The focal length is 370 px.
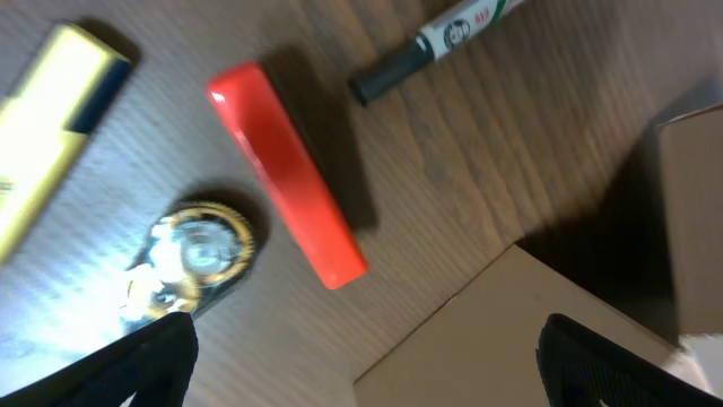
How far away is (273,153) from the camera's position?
13.2cm

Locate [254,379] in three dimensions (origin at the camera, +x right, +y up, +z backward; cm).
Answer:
(-6.3, -10.0, -20.8)

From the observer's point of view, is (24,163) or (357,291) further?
(357,291)

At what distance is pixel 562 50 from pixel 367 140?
11.3 cm

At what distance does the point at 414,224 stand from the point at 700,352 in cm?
12.3

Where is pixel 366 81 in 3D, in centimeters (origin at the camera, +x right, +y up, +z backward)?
(0.1, 5.3, -15.9)

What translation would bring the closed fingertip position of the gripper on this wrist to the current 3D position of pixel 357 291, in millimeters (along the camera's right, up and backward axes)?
(-3, -15, -111)

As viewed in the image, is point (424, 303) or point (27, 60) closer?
point (27, 60)

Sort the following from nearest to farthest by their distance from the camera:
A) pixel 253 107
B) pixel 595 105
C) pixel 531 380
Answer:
pixel 253 107 → pixel 531 380 → pixel 595 105

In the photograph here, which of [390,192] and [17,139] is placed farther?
[390,192]

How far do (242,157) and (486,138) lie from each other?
12.4 centimetres

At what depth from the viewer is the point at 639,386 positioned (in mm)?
63

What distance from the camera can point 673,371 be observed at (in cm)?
12.7

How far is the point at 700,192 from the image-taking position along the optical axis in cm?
15.2

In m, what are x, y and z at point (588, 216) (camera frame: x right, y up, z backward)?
(0.141, -0.008, -0.230)

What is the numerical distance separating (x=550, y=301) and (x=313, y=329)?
0.410ft

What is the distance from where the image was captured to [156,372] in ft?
0.267

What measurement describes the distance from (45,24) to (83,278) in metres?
0.107

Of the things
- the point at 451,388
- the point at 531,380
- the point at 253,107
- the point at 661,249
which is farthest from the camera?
the point at 661,249

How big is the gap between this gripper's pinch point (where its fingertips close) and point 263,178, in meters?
0.070

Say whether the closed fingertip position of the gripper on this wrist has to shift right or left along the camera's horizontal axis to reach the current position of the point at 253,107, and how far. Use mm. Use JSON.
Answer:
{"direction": "left", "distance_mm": 37}

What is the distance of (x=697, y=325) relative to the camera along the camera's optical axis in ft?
0.414

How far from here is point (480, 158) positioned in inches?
7.78

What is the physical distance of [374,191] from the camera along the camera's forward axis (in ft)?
0.620

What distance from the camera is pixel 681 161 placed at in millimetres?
167

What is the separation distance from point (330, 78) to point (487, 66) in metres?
0.079

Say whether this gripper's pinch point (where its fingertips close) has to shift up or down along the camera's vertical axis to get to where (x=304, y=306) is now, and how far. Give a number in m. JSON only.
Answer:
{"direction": "down", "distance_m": 0.023}
